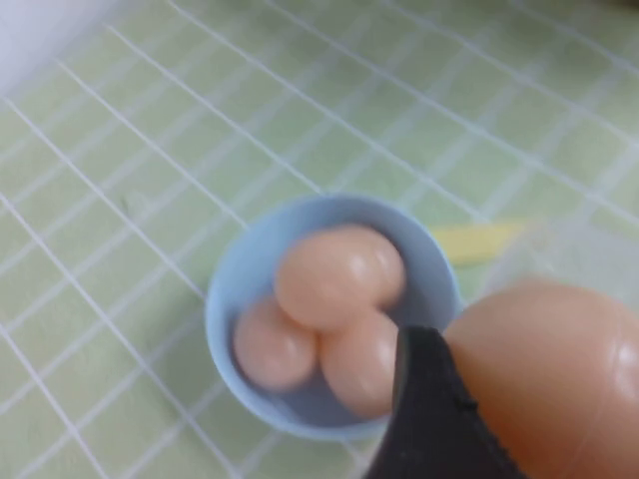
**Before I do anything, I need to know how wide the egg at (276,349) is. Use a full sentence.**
In reality, the egg at (276,349) is 1.7 inches wide.

